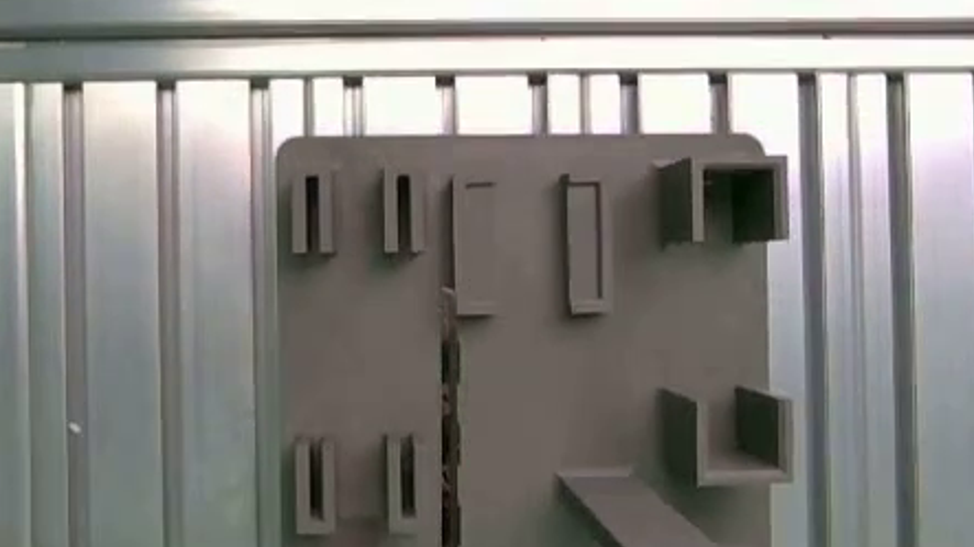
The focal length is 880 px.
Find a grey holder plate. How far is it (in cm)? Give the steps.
Pixel: (603, 260)
Edge pixels: (284, 408), (785, 403)
Apparent size = √((785 - 284)² + (408 - 403)²) = 501 px
Actual size ≈ 19.9 cm
Depth = focal length · actual size / apparent size = 880 · 19.9 / 501 = 35.0 cm
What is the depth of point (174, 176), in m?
0.369
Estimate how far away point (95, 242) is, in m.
0.367
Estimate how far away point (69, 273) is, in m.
0.366
